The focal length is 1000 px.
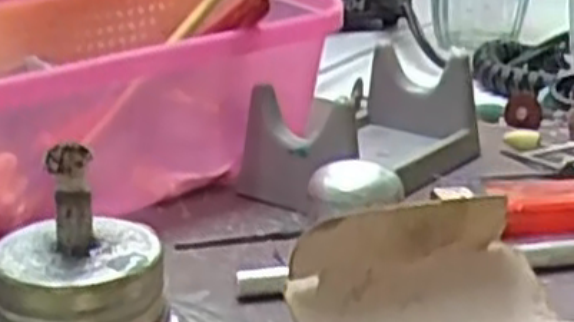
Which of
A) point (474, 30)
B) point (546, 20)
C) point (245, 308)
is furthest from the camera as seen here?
point (546, 20)

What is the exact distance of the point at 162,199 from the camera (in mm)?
363

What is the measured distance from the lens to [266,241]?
32.7cm

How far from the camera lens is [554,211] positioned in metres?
0.344

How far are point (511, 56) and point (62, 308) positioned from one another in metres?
0.415

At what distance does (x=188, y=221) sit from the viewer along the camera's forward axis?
34.8 centimetres

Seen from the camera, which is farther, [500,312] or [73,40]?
[73,40]

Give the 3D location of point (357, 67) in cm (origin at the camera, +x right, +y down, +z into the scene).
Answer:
(4.0, -5.4, 58.1)

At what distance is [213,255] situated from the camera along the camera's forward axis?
323 millimetres

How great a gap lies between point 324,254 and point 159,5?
11.53 inches

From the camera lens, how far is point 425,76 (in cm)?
55.2

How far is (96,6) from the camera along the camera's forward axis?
0.433 meters

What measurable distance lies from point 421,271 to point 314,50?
0.669 feet

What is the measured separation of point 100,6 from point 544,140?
19.7 cm

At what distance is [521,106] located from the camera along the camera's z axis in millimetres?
442

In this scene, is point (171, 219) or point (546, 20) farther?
point (546, 20)

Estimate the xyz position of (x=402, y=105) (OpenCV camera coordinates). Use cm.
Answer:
(4.8, -2.3, 41.8)

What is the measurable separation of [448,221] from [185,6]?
0.288 metres

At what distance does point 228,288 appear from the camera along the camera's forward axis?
0.297 meters

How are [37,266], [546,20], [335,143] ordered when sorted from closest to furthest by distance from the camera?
1. [37,266]
2. [335,143]
3. [546,20]

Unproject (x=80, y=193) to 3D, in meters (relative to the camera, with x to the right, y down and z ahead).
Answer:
(-0.033, 0.005, 0.159)

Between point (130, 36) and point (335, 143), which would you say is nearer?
point (335, 143)

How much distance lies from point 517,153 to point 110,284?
0.933 feet
